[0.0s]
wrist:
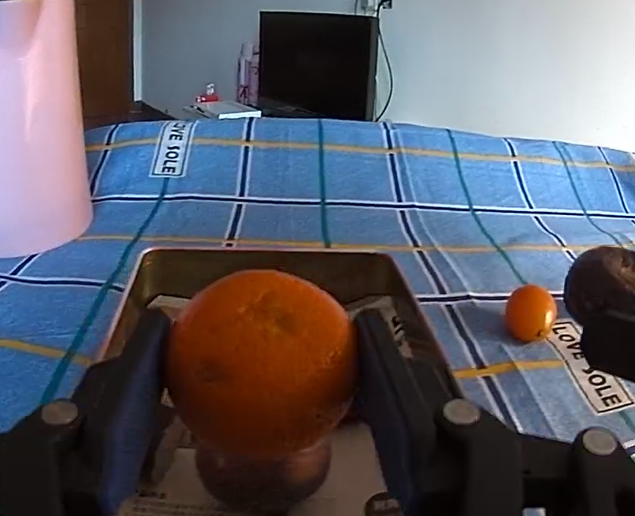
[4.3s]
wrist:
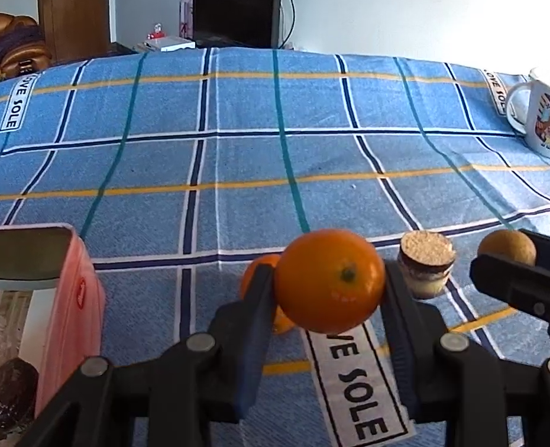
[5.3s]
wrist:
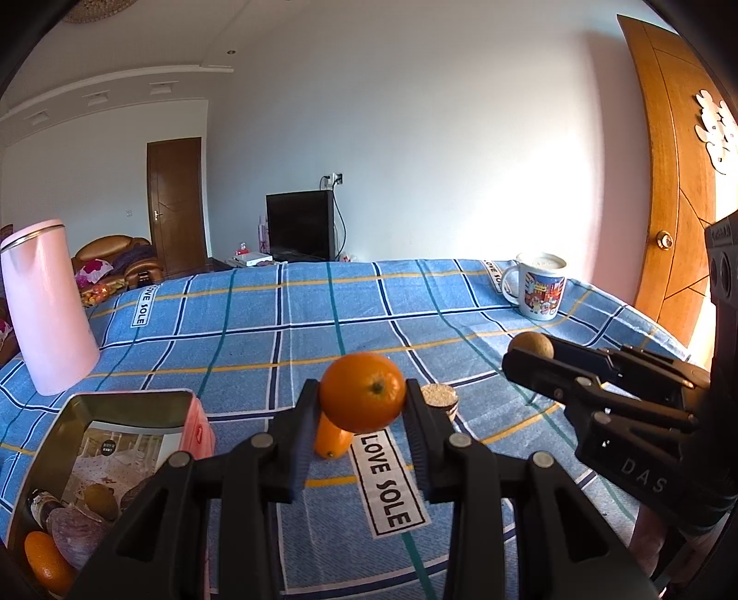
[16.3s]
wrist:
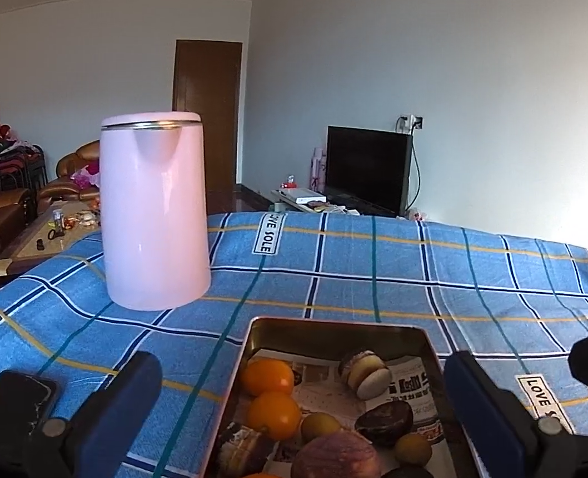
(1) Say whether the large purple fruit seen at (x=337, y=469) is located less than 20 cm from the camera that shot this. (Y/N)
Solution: Y.
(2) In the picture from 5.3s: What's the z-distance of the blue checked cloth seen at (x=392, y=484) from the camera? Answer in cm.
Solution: 16.6 cm.
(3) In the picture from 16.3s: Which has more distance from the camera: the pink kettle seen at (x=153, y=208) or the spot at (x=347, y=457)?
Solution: The pink kettle seen at (x=153, y=208).
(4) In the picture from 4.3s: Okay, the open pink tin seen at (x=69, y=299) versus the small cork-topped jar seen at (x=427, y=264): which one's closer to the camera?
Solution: The open pink tin.
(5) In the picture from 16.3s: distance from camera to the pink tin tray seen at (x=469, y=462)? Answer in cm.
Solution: 14.8 cm.
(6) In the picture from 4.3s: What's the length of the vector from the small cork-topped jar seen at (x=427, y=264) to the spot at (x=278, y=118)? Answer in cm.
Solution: 22.6 cm.
